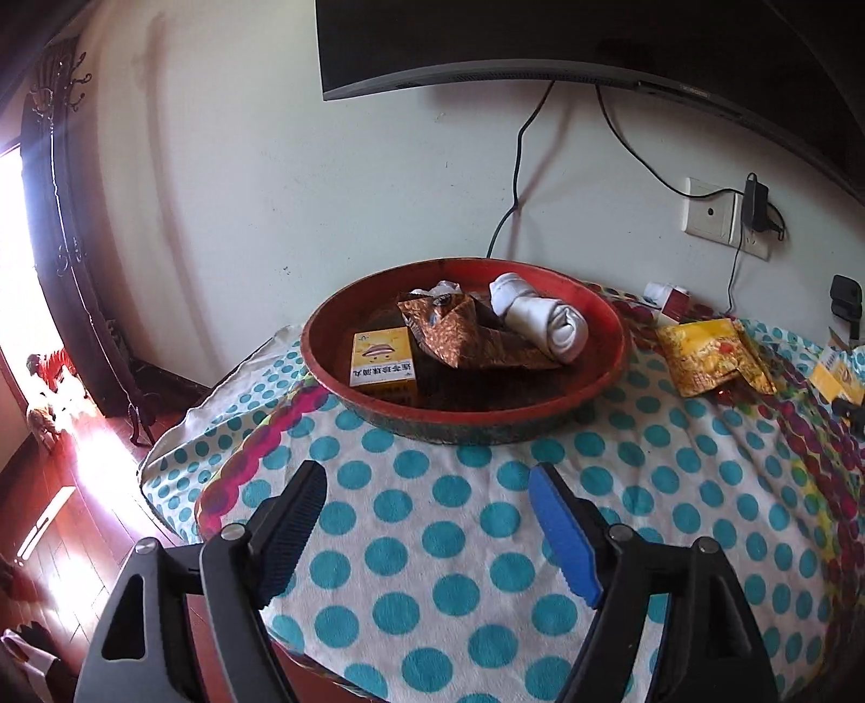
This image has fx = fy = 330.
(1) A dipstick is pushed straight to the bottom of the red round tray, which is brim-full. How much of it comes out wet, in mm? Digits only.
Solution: 38
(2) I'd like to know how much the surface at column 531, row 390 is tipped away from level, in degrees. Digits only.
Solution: 1
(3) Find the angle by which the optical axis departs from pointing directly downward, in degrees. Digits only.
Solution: 57
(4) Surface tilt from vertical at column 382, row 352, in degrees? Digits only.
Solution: 88
